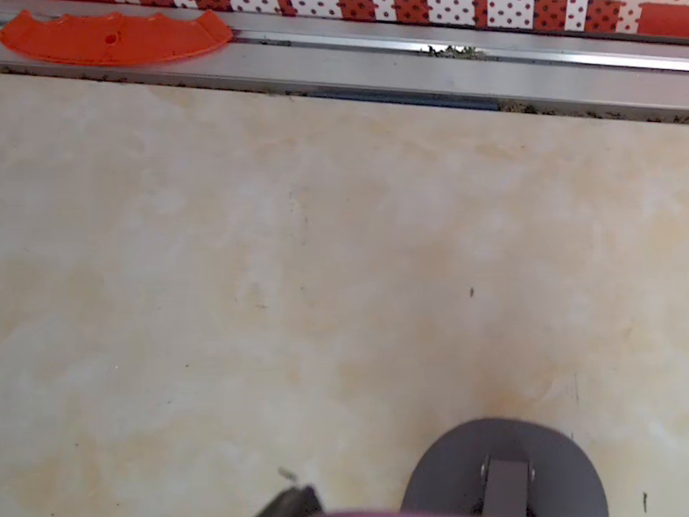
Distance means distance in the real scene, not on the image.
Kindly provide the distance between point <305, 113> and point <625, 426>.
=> 204 millimetres
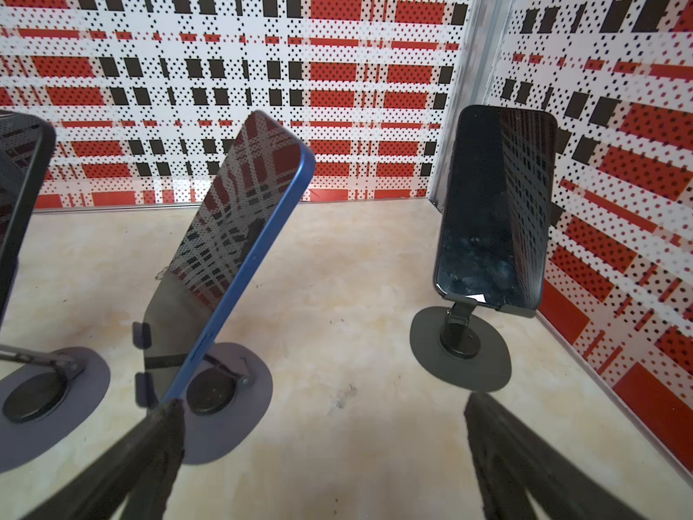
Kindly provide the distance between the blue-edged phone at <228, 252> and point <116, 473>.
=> 83 millimetres
